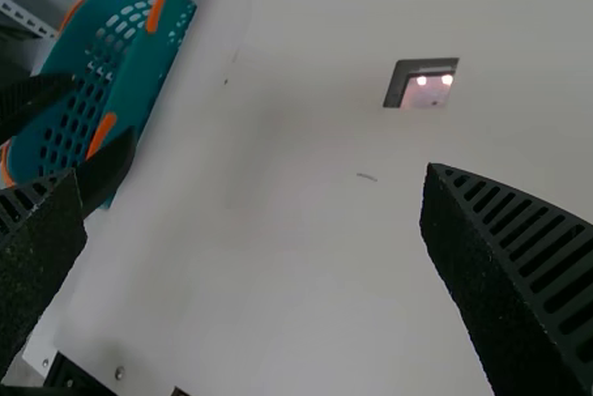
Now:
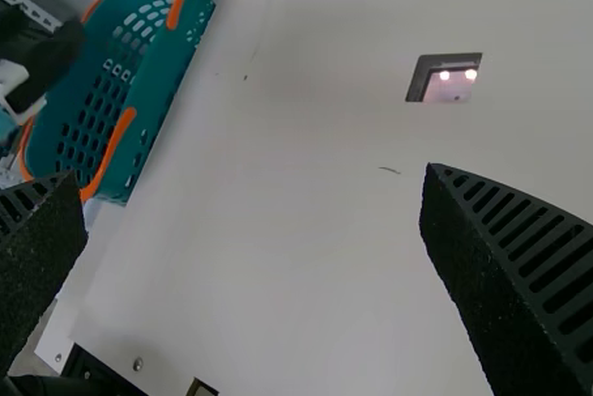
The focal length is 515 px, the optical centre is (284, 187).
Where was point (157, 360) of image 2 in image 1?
[138, 368]
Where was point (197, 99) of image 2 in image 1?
[178, 104]
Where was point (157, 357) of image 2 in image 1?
[138, 366]
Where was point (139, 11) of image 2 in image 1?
[121, 12]
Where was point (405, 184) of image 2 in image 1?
[383, 191]
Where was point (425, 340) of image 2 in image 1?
[401, 349]
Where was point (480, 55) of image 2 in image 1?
[456, 60]
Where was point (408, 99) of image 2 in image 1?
[385, 105]
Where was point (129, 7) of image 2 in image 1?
[111, 8]
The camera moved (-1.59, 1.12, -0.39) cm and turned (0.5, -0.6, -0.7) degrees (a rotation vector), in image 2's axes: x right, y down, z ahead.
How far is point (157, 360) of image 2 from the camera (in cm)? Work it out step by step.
Match in image 1: (138, 368)
Lens distortion: small
Without the rotation = (138, 368) rotated by (-0.5, 0.6, 0.7) degrees = (141, 371)
Shift in x = 141 - 157 = -16 px
Pixels from centre = 141 - 284 = -143 px
Depth = (focal length * move right - pixels from centre * move ahead) / shift = (515 * (-1.59) - (-143) * (-0.39)) / (-16) = (-818.85 - 55.77) / (-16) = -874.62 / (-16) = 54.7 cm
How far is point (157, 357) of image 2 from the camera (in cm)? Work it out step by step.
Match in image 1: (138, 366)
Lens distortion: small
Without the rotation = (138, 366) rotated by (-0.5, 0.6, 0.7) degrees = (141, 369)
Shift in x = 141 - 157 = -16 px
Pixels from centre = 141 - 284 = -143 px
Depth = (focal length * move right - pixels from centre * move ahead) / shift = (515 * (-1.59) - (-143) * (-0.39)) / (-16) = (-818.85 - 55.77) / (-16) = -874.62 / (-16) = 54.7 cm
